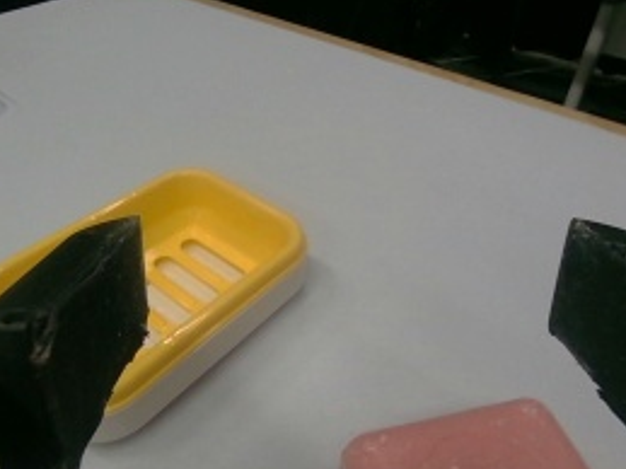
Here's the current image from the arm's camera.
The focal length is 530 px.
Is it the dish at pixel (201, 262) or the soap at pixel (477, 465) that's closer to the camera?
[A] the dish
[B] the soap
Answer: B
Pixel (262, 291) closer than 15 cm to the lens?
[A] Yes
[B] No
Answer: B
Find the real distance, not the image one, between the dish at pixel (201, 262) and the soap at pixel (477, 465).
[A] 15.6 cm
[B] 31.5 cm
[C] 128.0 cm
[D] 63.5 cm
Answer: A
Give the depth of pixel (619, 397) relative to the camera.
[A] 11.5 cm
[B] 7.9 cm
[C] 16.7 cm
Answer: B
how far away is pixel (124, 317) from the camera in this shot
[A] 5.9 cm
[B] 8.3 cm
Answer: B
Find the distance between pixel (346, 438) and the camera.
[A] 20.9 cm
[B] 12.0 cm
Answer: A
